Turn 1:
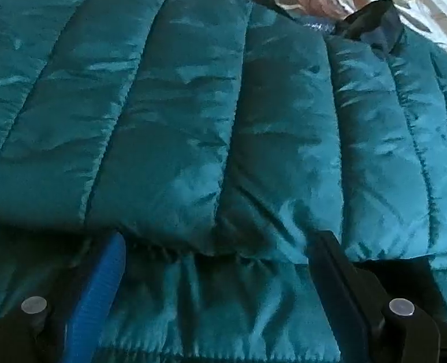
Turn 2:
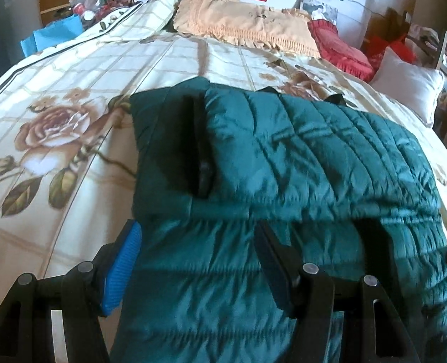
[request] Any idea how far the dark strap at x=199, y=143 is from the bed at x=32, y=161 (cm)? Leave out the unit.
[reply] 23.0
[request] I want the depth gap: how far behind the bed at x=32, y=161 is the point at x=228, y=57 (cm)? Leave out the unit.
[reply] 28.2
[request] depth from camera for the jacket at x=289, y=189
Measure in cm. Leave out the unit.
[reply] 15.2
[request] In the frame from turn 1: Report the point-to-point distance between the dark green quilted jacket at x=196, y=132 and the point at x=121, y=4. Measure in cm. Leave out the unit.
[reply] 9.3
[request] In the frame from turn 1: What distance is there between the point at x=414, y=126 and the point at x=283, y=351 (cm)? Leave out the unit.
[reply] 13.2
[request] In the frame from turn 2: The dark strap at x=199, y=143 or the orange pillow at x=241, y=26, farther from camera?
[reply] orange pillow
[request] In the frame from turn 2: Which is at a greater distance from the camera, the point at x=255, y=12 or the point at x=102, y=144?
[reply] point at x=255, y=12
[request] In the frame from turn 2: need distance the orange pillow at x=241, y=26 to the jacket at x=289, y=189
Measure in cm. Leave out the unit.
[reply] 87.6
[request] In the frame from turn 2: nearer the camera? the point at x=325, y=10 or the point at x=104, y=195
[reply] point at x=104, y=195
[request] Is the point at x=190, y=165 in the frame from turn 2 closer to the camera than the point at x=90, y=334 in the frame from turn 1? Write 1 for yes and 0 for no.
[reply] 0
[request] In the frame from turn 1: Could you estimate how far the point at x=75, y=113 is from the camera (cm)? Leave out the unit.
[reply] 13.7
